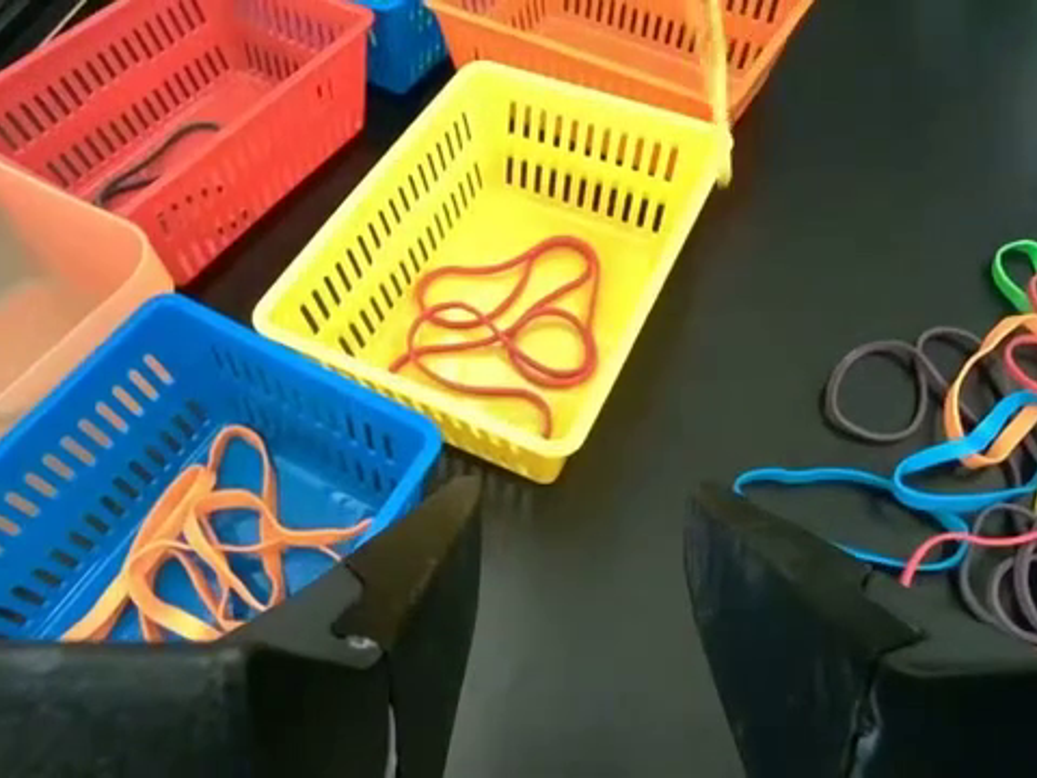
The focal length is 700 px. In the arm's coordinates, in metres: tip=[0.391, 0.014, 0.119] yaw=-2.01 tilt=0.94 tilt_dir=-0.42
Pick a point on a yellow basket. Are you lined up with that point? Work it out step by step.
Yellow basket: at (510, 282)
Where the gripper would land if lowered straight down: (562, 689)
Gap right in the picture ≈ -0.016 m
Gap up in the picture ≈ 0.159 m
Picture right, in the arm's axes = (cos(yaw), sin(yaw)) = (cos(-2.01), sin(-2.01)) = (-0.425, -0.905)
Picture up, in the arm's axes = (-sin(yaw), cos(yaw)) = (0.905, -0.425)
Move = gap right * picture right + gap up * picture up = -0.016 * (-0.425, -0.905) + 0.159 * (0.905, -0.425) = (0.151, -0.053) m
New position = tip + move = (0.391, 0.014) + (0.151, -0.053) = (0.542, -0.039) m
Distance to move = sqrt(0.151^2 + (-0.053)^2) = 0.160 m
Lined up (within 0.02 m)? 0.160 >= 0.02, so no
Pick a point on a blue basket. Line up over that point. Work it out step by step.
Blue basket: at (143, 498)
Where the gripper would land if lowered straight down: (562, 689)
Gap right in the picture ≈ -0.147 m
Gap up in the picture ≈ 0.063 m
Picture right, in the arm's axes = (cos(yaw), sin(yaw)) = (cos(-2.01), sin(-2.01)) = (-0.425, -0.905)
Picture up, in the arm's axes = (-sin(yaw), cos(yaw)) = (0.905, -0.425)
Move = gap right * picture right + gap up * picture up = -0.147 * (-0.425, -0.905) + 0.063 * (0.905, -0.425) = (0.119, 0.106) m
New position = tip + move = (0.391, 0.014) + (0.119, 0.106) = (0.510, 0.120) m
Distance to move = sqrt(0.119^2 + 0.106^2) = 0.159 m
Lined up already (within 0.02 m)? 0.159 >= 0.02, so no
